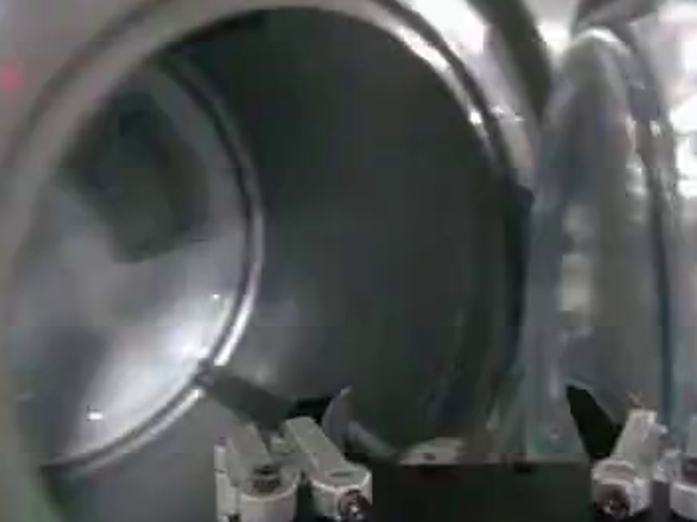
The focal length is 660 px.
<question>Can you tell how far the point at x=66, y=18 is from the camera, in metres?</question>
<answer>About 0.313 metres.</answer>
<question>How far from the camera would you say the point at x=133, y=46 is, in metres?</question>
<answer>About 0.340 metres.</answer>
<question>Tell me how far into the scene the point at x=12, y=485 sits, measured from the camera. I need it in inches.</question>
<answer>About 12.9 inches.</answer>
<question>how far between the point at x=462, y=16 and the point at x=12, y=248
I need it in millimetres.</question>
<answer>About 353 millimetres.</answer>
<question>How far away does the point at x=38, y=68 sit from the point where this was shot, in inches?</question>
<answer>About 12.2 inches.</answer>
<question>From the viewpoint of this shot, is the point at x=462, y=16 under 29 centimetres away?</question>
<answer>No.</answer>
